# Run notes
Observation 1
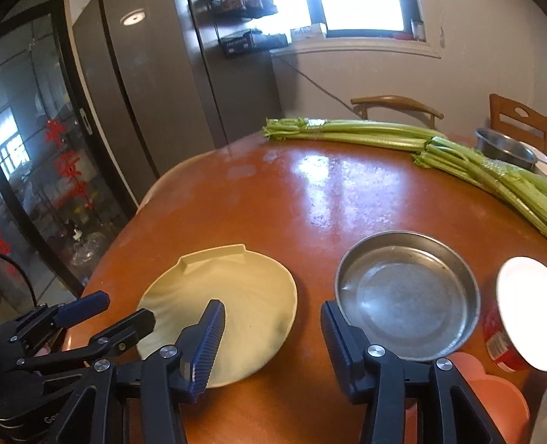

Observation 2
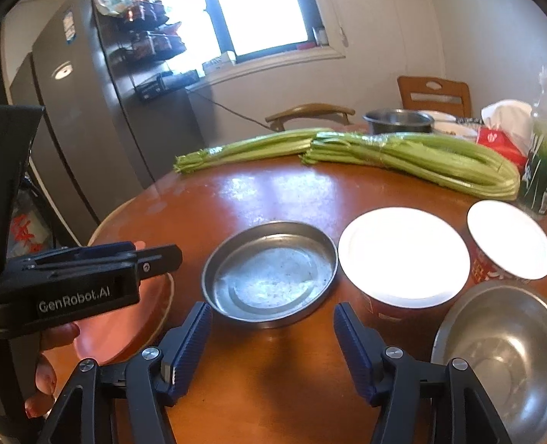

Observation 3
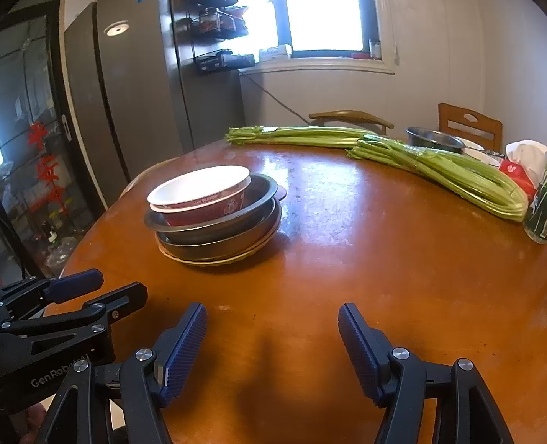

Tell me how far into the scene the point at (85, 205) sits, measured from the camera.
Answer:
That's 141.5 cm.
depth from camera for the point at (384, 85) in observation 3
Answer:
Maybe 108.9 cm.
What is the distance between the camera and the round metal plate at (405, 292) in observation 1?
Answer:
It's 18.7 cm away.
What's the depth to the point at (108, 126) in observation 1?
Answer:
I'd say 108.3 cm.
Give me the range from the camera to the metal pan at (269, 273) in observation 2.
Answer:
Roughly 24.6 cm from the viewpoint.
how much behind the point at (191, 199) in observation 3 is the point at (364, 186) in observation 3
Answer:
Looks like 19.7 cm.
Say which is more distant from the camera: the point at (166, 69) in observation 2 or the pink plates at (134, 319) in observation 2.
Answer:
Farther: the point at (166, 69) in observation 2
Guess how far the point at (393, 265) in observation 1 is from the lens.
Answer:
It's about 21.2 cm away.
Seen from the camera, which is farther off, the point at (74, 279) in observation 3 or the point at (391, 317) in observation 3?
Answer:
The point at (391, 317) in observation 3 is deeper.
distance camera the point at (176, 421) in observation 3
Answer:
Estimated at 11.8 cm.
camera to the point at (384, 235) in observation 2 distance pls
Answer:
Around 19.4 cm.
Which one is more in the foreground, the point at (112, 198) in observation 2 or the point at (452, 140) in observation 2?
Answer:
Pretty sure it's the point at (452, 140) in observation 2.
